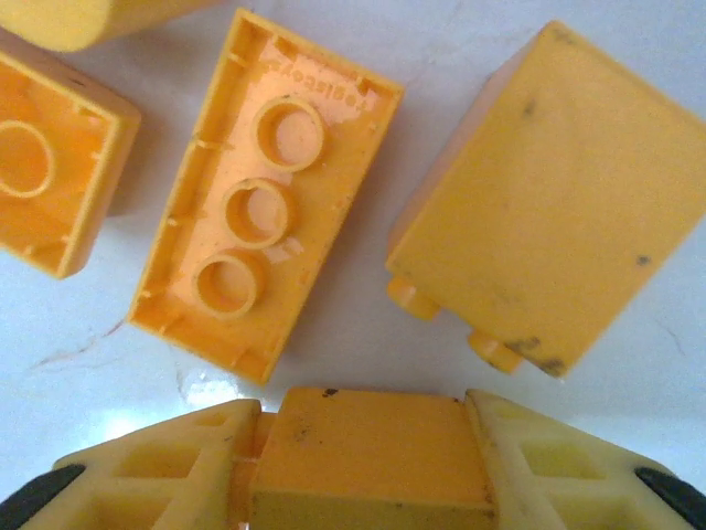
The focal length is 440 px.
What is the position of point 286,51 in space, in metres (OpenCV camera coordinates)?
(-0.012, -0.039, 0.079)

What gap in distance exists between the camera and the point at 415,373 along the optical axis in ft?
0.33

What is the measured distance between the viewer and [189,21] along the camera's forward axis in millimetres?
87

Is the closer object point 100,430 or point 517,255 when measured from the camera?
point 517,255

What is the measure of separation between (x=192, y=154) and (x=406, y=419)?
0.06 m

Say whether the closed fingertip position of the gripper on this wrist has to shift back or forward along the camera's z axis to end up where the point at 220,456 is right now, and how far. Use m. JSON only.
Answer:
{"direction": "back", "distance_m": 0.025}

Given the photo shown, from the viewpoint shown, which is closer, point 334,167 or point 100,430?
point 334,167

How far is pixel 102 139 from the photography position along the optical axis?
0.08m

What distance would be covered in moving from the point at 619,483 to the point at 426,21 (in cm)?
8.4

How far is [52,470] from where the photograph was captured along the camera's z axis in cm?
6.3

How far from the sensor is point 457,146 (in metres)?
0.07

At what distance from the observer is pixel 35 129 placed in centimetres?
7.3

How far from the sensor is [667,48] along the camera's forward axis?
0.08 metres

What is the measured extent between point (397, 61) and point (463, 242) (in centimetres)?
4.5

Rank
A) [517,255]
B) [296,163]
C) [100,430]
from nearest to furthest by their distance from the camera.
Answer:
[517,255] → [296,163] → [100,430]

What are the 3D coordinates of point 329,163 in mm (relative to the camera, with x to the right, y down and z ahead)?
(-4, -19, 82)

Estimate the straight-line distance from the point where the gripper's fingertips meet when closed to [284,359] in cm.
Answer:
2.2

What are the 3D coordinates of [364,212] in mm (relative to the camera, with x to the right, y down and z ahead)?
(3, -11, 92)

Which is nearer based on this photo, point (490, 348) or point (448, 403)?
point (490, 348)

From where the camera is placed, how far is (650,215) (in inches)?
2.25

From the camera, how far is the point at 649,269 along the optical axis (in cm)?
5.9

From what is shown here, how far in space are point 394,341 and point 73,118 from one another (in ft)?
0.25

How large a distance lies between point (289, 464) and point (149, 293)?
0.146ft

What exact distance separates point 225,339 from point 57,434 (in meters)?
0.06

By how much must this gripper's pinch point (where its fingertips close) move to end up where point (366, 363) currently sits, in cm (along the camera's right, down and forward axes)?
(0.2, -1.1, 0.6)

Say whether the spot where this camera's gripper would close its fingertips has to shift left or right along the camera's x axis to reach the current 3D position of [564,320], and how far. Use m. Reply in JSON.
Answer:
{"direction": "right", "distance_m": 0.029}

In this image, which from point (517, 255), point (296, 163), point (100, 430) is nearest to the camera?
point (517, 255)
